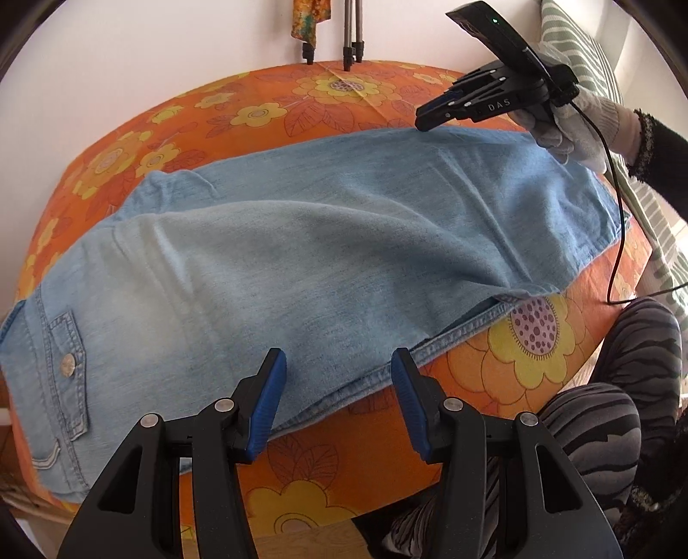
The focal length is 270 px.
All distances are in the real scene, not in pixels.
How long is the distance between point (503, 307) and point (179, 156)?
361 millimetres

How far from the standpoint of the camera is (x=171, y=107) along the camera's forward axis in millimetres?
331

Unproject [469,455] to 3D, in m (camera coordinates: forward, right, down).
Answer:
(0.052, 0.034, 0.044)

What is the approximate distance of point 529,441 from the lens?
53 millimetres

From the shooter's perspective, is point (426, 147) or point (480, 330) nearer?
point (480, 330)

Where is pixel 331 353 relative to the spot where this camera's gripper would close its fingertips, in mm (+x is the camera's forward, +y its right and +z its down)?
(-3, -3, -2)

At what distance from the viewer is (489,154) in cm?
25.3

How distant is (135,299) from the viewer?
148 millimetres

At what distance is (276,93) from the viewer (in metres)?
0.318

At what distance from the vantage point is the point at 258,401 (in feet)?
0.255

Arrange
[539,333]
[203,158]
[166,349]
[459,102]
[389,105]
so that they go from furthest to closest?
[389,105], [203,158], [459,102], [539,333], [166,349]

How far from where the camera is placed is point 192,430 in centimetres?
6.6

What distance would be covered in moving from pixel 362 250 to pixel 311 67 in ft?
1.561

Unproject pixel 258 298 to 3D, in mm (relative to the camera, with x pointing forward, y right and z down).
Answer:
(143, -45, 6)

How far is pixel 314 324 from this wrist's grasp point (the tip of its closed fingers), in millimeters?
21

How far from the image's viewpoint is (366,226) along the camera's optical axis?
0.158 metres

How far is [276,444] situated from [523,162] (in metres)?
0.406

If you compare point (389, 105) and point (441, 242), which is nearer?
point (441, 242)

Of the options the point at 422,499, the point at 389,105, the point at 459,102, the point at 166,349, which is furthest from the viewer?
the point at 389,105

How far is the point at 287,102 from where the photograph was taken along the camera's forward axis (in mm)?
299

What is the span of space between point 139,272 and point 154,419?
0.439 ft

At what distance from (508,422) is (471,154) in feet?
0.920

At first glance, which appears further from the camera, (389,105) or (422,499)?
(389,105)

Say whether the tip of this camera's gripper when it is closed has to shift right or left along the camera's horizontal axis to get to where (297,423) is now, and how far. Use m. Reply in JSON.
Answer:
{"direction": "left", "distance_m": 0.021}

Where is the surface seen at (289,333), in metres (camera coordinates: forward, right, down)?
(0.134, -0.026, 0.024)

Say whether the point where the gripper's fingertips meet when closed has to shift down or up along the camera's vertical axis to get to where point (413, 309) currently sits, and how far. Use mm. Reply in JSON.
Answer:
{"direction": "up", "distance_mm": 21}

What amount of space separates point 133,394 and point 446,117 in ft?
1.136
